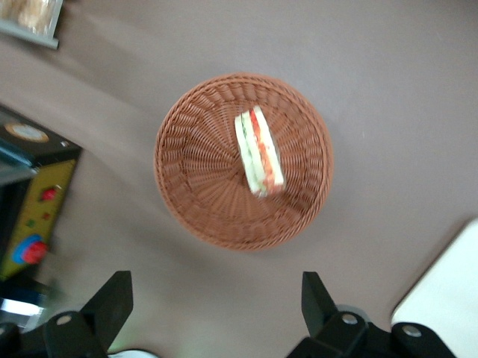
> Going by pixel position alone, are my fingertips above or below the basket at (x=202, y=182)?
The fingertips appear below the basket at (x=202, y=182) in the frame.
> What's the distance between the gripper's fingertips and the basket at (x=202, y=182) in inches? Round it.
15 in away.
